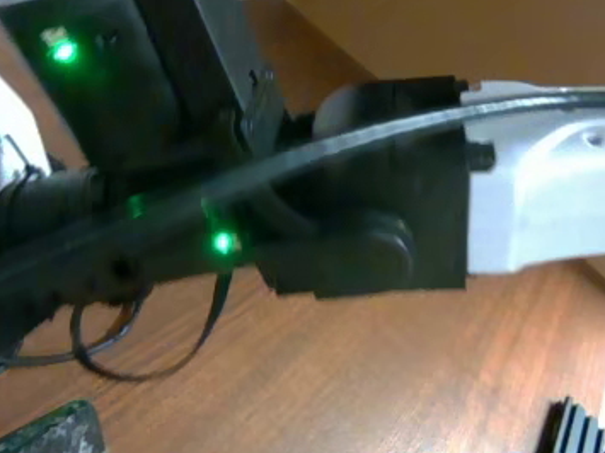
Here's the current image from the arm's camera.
How far apart are the spot at [507, 22] and the spot at [566, 68] in real space, point to point (metres)?
Answer: approx. 0.117 m
Depth check: is the spot at [7, 349] in front of the spot at [566, 68] from the camera's point of view? Answer yes or no.
Answer: yes
Which is further off, the spot at [507, 22] or the spot at [459, 234]?
Answer: the spot at [507, 22]
Find the depth of the spot at [97, 16]. (in metres)
Answer: approx. 0.166 m
Say the depth of the spot at [409, 179]. (in metres)
Answer: approx. 0.181 m
what depth is the spot at [246, 240] at
(in metres)
Answer: approx. 0.205 m
The spot at [97, 16] from the spot at [7, 349], distance (metres)?
Answer: approx. 0.141 m
So how far is the spot at [409, 179] from the spot at [459, 234] (metres)?
Answer: approx. 0.028 m
